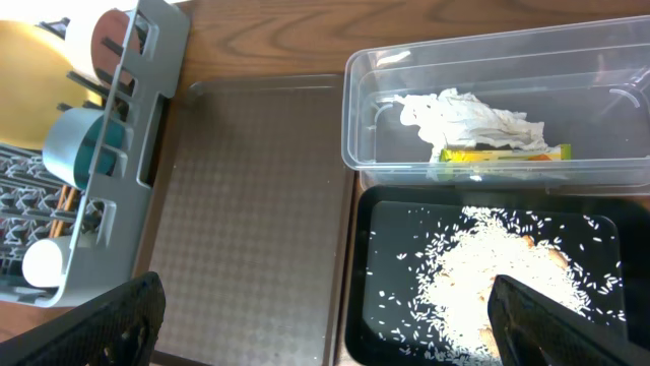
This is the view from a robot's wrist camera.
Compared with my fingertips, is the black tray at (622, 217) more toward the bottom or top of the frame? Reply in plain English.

The black tray at (622, 217) is closer to the top edge than the fingertips.

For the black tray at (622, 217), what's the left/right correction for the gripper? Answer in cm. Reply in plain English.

To line the gripper up with the black tray at (622, 217), it needs to move 29.7 centimetres right.

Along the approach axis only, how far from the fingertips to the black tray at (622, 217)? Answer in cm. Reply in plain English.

Depth-wise, along the approach, the black tray at (622, 217) lies in front of the fingers by 21.2 centimetres.

